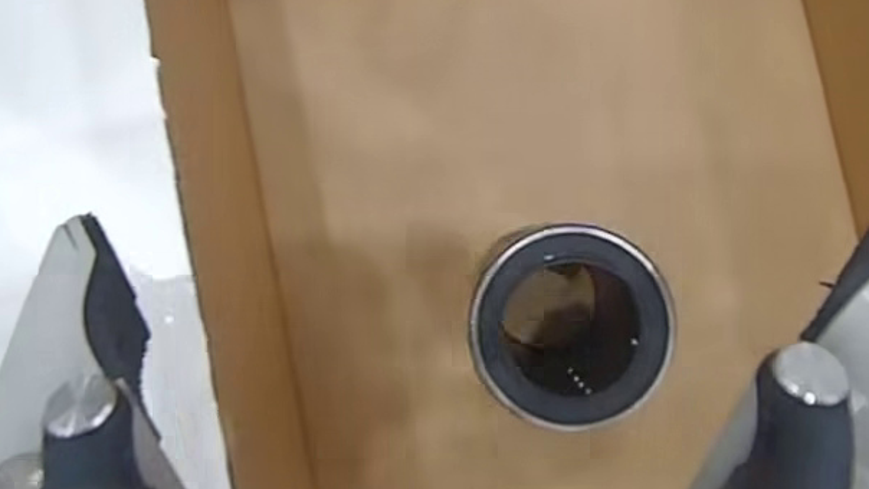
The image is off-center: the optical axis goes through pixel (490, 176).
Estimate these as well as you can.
If the camera's axes are x forward, y right, z down, what are the coordinates of the dark cylindrical bearing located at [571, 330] relative to the camera, in cm?
(23.3, 3.3, 5.1)
